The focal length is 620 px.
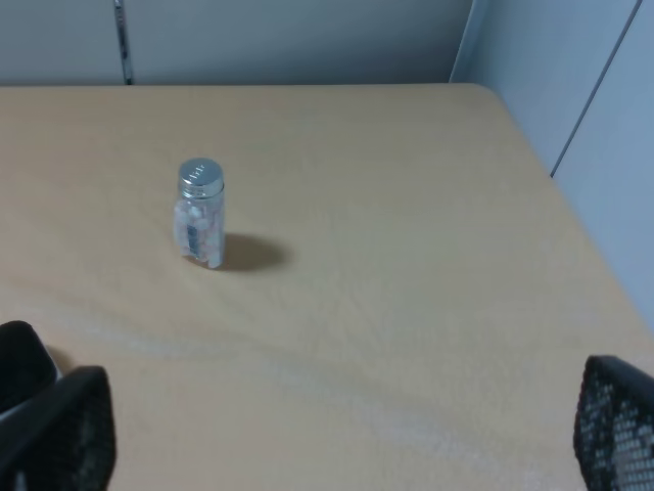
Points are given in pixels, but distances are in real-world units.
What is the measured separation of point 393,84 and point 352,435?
489 millimetres

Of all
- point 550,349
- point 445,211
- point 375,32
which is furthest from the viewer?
point 375,32

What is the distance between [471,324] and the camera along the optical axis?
0.48m

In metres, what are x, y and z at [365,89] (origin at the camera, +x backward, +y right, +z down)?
(-0.687, 0.040, -0.173)

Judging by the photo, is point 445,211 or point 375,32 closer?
point 445,211

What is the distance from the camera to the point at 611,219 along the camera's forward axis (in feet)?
1.76

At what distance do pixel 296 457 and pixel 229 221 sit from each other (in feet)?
0.70

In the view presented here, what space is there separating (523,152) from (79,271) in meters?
0.44

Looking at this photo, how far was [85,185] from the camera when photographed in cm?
53.3

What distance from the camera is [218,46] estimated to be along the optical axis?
0.68 metres

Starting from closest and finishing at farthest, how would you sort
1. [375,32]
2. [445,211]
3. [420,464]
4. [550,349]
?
[420,464] → [550,349] → [445,211] → [375,32]

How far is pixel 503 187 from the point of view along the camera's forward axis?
598mm

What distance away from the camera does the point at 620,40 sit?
0.51 m

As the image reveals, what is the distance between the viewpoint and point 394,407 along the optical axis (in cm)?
42.2

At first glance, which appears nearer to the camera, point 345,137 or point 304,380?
point 304,380

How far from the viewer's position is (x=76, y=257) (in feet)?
1.57

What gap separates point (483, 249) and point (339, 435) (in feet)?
0.72

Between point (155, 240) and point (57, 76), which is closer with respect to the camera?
point (155, 240)

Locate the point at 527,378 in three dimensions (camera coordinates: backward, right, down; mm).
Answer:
(-451, 143, 95)

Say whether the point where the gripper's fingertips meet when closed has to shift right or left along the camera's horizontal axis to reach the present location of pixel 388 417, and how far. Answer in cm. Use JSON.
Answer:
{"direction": "right", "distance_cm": 3.7}

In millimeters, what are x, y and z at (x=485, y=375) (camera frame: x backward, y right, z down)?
(-449, 113, 93)

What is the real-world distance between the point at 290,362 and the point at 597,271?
280 millimetres

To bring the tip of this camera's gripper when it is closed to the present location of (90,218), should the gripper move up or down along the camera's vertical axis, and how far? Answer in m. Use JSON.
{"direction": "up", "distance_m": 0.053}

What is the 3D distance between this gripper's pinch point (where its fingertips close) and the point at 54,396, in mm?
51

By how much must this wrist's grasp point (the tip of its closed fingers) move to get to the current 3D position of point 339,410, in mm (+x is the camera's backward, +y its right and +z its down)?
(-296, 5, 80)

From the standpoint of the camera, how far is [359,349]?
45.1 centimetres

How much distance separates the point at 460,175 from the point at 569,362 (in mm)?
214
